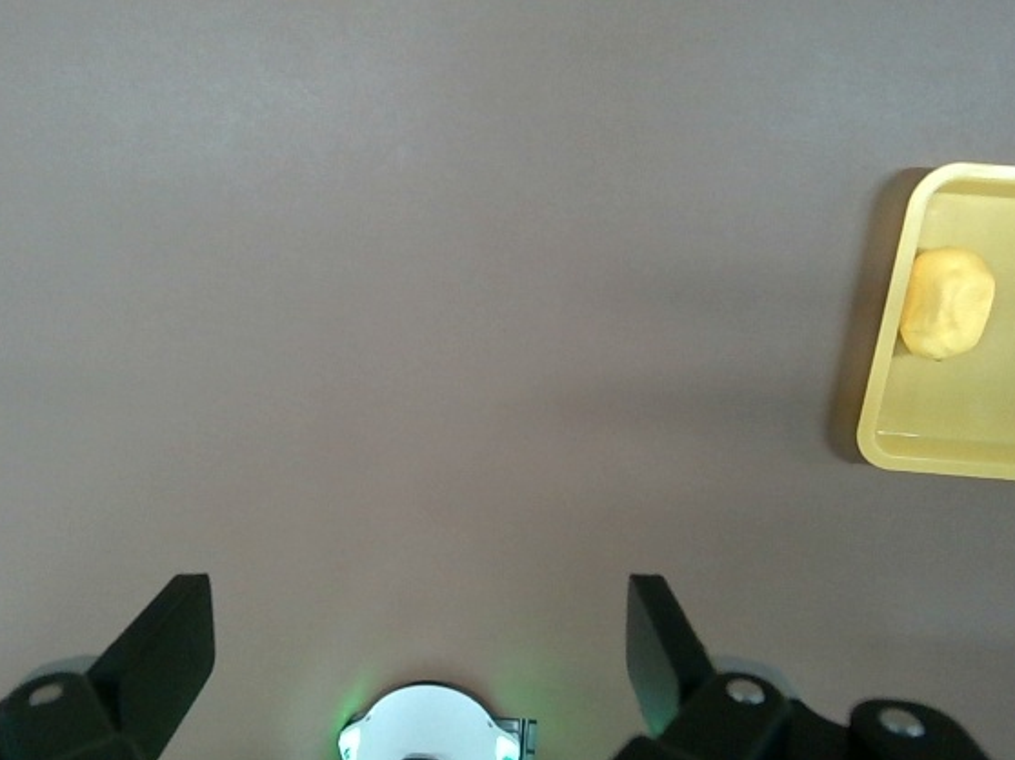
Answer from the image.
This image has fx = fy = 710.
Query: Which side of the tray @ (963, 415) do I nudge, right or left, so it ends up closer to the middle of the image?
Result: Right.
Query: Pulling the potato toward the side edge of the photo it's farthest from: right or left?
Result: Left.
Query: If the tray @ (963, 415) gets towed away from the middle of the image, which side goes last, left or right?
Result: Left.
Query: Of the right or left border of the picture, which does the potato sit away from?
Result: Left.
